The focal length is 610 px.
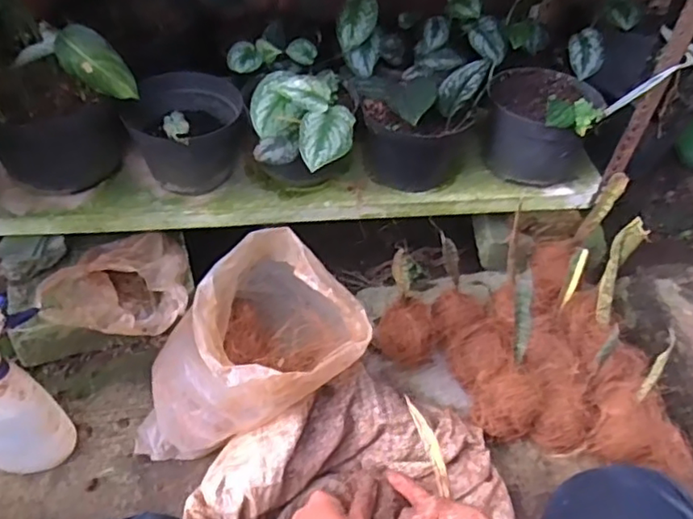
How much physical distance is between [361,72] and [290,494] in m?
0.618

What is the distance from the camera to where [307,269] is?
0.698m

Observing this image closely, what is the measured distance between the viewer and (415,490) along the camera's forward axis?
579mm

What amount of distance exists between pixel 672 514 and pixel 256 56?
29.48 inches

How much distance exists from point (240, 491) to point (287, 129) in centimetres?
44.8

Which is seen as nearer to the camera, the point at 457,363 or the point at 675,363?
the point at 457,363

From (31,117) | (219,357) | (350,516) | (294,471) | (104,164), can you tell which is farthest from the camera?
(104,164)

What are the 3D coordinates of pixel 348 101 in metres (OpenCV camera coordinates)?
(0.004, -0.245, 0.937)

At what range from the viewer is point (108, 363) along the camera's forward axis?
2.969 feet

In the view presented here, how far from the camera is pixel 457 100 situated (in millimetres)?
878

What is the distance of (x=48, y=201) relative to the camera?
0.909 m

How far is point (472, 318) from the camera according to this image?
2.987 ft

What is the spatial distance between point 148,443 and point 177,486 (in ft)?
0.221

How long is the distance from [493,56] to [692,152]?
0.660 m

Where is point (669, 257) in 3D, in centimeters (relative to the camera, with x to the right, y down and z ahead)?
(70.8, -0.4, 133.0)

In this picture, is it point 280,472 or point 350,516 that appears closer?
point 350,516

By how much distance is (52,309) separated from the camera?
0.822 metres

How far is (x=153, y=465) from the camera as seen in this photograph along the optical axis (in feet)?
2.670

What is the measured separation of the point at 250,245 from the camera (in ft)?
2.411

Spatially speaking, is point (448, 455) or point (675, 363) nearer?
point (448, 455)

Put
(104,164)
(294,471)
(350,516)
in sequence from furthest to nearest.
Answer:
(104,164), (294,471), (350,516)

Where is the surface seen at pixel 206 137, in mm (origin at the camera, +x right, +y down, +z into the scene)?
(-215, -187, 928)

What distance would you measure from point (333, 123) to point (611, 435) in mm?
560
